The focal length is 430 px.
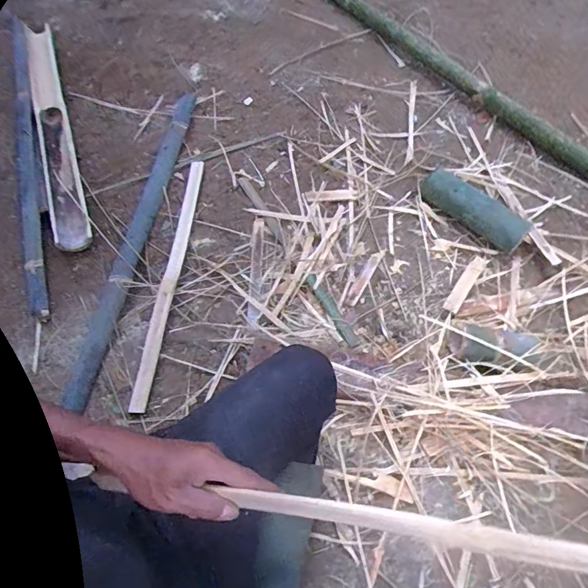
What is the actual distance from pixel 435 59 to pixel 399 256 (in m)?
0.736

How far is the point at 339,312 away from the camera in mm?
907

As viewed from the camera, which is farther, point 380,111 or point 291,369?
point 380,111

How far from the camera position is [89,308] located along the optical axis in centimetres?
90.1

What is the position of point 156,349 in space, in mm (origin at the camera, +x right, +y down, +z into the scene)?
(-274, 111, 854)

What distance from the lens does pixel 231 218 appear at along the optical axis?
3.295 ft

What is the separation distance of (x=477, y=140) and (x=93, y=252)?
3.430 ft

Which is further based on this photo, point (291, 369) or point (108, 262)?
point (108, 262)

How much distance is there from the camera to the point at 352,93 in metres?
1.258

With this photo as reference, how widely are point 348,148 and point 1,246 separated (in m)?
0.886

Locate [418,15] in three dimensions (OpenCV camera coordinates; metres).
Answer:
(0.435, -0.971, 1.493)

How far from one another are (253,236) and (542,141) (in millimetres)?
842

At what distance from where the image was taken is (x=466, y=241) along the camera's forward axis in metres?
1.008

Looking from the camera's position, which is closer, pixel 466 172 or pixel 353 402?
pixel 353 402

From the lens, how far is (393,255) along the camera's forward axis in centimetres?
98.8

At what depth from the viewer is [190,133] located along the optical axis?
3.835 ft

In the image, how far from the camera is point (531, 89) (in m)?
1.303

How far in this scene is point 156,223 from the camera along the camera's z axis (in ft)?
3.291

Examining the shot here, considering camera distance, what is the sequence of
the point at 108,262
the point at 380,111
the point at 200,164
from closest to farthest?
the point at 108,262 < the point at 200,164 < the point at 380,111

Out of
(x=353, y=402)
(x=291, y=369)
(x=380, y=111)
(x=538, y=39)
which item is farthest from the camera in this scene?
(x=538, y=39)

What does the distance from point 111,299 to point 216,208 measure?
1.020 ft

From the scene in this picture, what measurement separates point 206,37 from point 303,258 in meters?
0.880

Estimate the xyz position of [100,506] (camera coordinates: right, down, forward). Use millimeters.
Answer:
(-211, 233, 468)
